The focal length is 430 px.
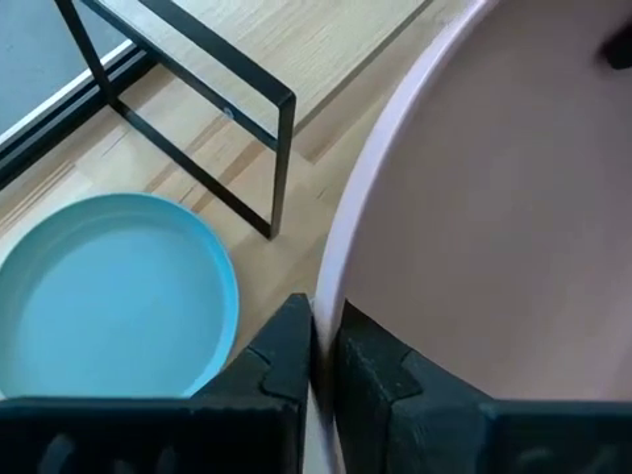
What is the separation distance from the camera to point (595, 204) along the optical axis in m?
0.171

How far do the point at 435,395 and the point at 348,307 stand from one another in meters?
0.037

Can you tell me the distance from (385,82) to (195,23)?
0.889 feet

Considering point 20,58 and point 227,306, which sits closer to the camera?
point 227,306

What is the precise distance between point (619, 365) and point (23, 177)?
1.400 ft

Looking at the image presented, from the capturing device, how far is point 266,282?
34.7 centimetres

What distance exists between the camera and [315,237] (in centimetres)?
36.6

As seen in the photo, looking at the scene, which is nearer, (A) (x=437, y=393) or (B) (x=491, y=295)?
(A) (x=437, y=393)

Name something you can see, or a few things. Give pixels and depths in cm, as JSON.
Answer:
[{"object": "light blue plate", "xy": [108, 296], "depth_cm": 32.4}]

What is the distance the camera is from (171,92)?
39.7cm

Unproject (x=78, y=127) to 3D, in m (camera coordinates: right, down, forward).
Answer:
(-0.217, -0.101, 0.372)

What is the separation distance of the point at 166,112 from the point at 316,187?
0.518ft

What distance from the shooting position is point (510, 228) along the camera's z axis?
0.152 meters

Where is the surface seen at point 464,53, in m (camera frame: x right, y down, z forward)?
(0.038, -0.048, 0.115)

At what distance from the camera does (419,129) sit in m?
0.116

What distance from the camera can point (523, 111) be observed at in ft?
0.455

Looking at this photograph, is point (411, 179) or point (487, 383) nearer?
point (411, 179)

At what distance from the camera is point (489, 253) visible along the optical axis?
149 mm
